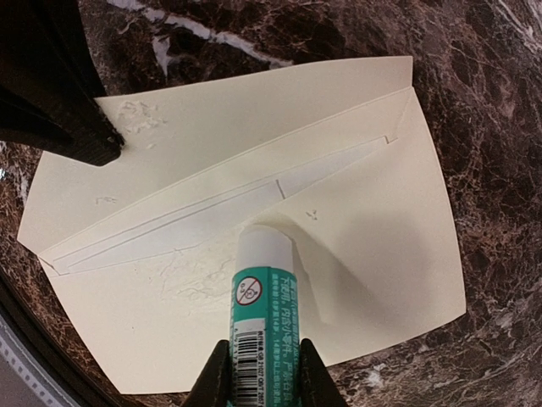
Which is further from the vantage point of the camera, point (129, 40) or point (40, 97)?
point (129, 40)

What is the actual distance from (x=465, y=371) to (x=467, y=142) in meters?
0.128

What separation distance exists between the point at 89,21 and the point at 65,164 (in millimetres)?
77

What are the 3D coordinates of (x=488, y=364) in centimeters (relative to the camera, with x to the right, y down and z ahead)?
(13.3, 9.4, 11.7)

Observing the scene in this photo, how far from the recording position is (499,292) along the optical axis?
0.109 m

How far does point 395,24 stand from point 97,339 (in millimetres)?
231

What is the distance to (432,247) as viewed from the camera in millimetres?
110

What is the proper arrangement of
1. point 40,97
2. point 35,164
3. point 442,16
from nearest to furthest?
1. point 40,97
2. point 442,16
3. point 35,164

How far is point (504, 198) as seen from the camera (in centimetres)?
10.0

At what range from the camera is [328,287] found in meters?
0.119

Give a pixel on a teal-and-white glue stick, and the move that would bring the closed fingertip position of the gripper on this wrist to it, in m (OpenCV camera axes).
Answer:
(264,297), offset (0.000, -0.024, -0.008)

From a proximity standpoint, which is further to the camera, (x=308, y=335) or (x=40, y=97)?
(x=308, y=335)

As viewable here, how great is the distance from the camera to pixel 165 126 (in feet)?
0.327

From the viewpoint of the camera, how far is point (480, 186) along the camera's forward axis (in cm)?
10.1

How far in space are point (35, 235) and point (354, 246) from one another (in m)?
0.174

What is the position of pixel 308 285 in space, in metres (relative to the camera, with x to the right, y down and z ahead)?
(0.019, 0.035, 0.120)

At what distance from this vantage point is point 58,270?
143 mm

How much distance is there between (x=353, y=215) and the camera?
0.112 meters
